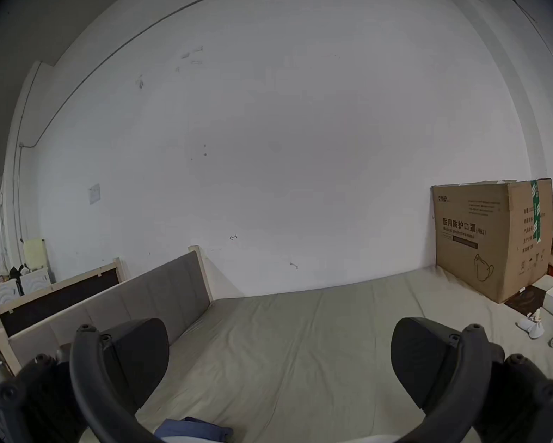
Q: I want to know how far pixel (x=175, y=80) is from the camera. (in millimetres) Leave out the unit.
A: 1153
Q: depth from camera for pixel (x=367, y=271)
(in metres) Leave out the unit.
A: 1.085
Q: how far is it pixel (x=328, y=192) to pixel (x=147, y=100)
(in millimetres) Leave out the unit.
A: 1554
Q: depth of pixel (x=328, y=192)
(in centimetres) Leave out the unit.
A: 108.1
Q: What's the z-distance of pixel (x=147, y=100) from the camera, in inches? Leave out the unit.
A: 47.4
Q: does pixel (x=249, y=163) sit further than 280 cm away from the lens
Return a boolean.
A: False
